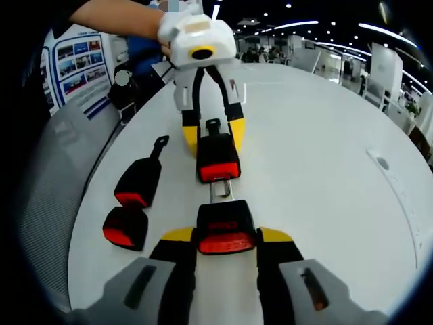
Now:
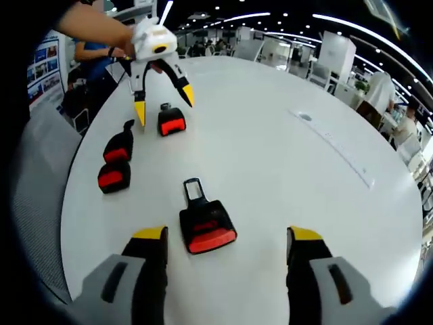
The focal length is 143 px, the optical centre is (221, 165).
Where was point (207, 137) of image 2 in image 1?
[265, 196]
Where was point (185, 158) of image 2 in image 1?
hidden
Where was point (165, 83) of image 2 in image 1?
[215, 90]
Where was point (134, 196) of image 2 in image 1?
hidden
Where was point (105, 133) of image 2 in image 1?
[132, 149]
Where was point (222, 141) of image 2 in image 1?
[287, 206]
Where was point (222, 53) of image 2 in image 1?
[276, 62]
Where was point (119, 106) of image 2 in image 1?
[157, 113]
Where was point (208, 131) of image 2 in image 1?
[267, 181]
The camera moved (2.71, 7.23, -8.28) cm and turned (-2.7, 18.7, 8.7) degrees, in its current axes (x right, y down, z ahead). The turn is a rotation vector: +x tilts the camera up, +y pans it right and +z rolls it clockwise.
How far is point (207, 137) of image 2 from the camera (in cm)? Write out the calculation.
In image 1: (265, 196)
Lens distortion: small
With the camera's turn undone = (265, 196) rotated by (2.7, -18.7, -8.7) degrees = (220, 185)
Parallax in y = 185 − 137 = 48 px
Pixels from centre = 185 − 165 = 20 px
Depth = (focal length × move down − pixels from centre × move ahead) ÷ parallax = (143 × 7.23 − 20 × (-8.28)) ÷ 48 = (1033.89 − (-165.6)) ÷ 48 = 1199.49 ÷ 48 = 25.0 cm
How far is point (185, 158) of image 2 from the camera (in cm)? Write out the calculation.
In image 1: hidden, so can't triangulate
Depth by eye ≈ 21.4 cm
